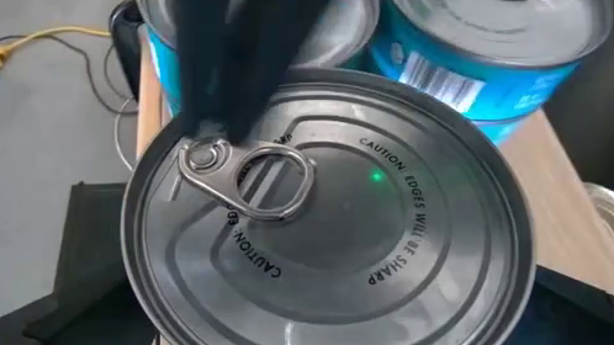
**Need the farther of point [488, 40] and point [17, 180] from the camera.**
point [17, 180]

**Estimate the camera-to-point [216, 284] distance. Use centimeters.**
8

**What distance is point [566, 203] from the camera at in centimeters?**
18

